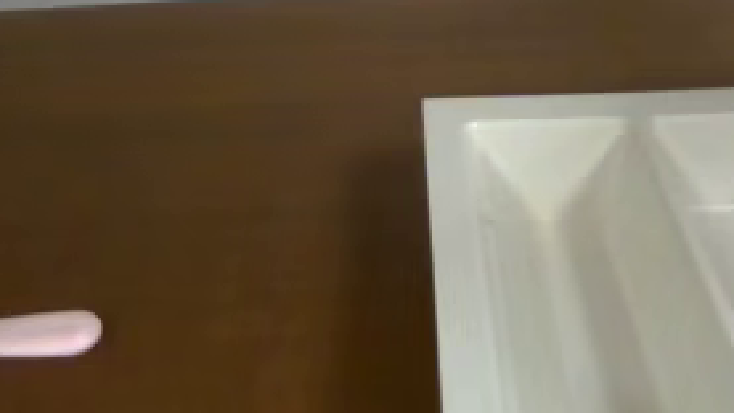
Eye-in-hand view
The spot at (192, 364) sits 13.3 inches from the camera.
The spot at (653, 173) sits 13.8 inches from the camera.
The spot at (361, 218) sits 15.8 inches from the camera.
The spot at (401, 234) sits 15.3 inches from the camera.
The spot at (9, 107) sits 19.9 inches from the camera.
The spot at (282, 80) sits 20.0 inches from the camera.
